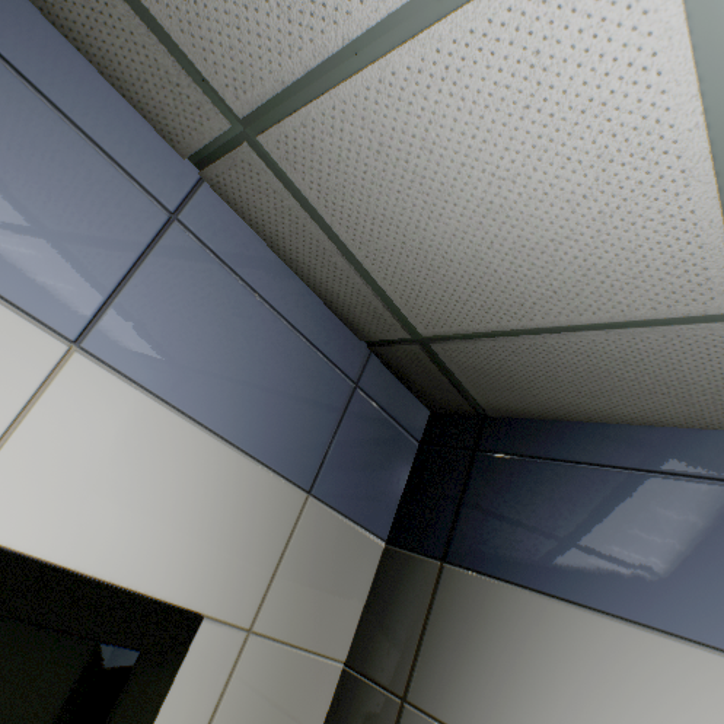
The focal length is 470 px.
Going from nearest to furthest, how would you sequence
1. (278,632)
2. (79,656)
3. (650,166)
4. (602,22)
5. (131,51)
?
(602,22), (650,166), (131,51), (79,656), (278,632)

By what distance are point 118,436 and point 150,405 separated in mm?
123

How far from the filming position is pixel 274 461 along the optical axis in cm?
170

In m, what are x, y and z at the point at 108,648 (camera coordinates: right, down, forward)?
(-0.76, 0.86, 1.37)

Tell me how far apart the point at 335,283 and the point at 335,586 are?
1.22m

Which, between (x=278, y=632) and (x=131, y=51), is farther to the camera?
(x=278, y=632)

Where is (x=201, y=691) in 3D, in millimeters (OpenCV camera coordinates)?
(-512, 1042, 1471)

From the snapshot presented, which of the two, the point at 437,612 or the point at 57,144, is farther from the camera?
the point at 437,612

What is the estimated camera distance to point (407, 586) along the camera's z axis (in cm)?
198

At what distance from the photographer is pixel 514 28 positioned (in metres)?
0.85

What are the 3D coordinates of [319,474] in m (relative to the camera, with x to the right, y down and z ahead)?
(-0.17, 0.45, 1.87)

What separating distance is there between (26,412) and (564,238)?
1.43 meters

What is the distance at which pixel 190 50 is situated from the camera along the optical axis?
1110 mm

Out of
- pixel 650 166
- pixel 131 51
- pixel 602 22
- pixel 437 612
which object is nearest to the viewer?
pixel 602 22

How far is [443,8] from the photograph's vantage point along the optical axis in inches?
34.1

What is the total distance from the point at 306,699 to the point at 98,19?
2.30 m

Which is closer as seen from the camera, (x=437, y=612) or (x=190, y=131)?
(x=190, y=131)

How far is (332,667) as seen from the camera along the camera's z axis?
1895 millimetres

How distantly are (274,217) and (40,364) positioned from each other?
2.71 feet

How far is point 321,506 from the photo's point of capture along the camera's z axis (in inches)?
73.5

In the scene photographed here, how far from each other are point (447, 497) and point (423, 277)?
1.06 meters

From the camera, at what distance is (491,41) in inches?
34.5

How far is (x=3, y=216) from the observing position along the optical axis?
1.10m
